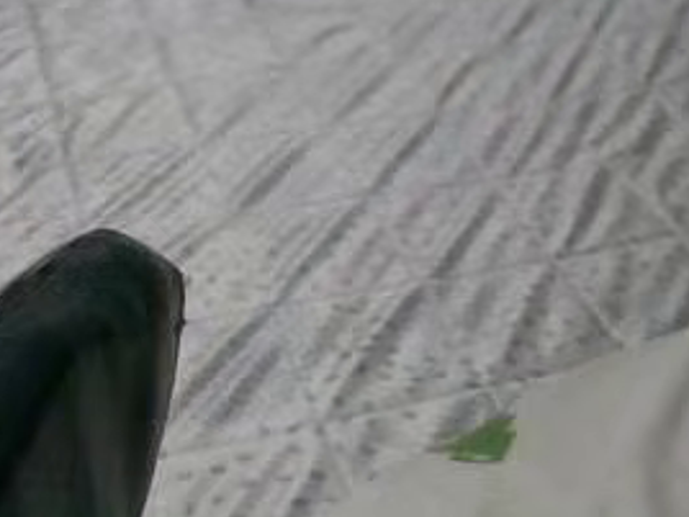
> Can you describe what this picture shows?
It shows a light grey surface with dark diagonal streaks and thin crossing lines, a dark rounded object that is probably a gripper finger at the lower left, and a small green scrap beside a plain pale area at the lower right.
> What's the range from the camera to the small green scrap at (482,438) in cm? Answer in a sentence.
The small green scrap at (482,438) sits about 42.8 centimetres away.
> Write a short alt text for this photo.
A blurry close-up of a pale, streaky patterned surface with a dark rounded tip at the left and a small green piece near the bottom.
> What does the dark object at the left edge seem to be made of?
It looks like dark plastic or rubber, though the blur makes it hard to be certain.
